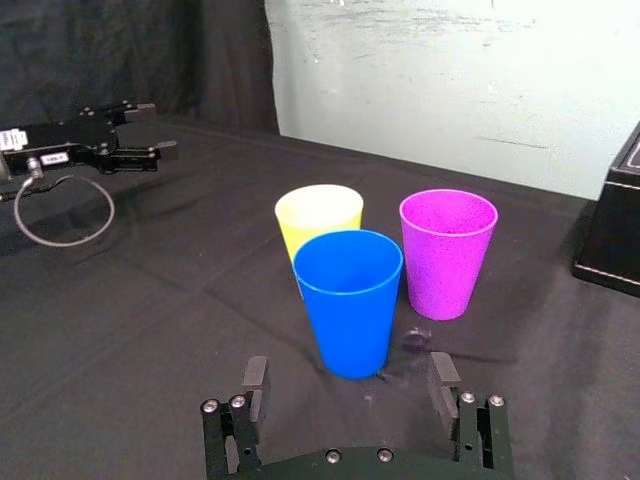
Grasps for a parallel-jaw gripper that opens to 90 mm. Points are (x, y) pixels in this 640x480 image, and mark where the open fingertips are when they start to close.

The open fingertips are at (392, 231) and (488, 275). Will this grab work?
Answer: Yes

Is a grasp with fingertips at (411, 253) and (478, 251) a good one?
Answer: No

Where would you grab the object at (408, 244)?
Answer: [[384, 240], [507, 253]]

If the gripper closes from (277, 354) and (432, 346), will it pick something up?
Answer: No

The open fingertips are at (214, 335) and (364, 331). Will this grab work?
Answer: No

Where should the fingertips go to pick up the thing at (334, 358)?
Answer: [[280, 299], [418, 293]]

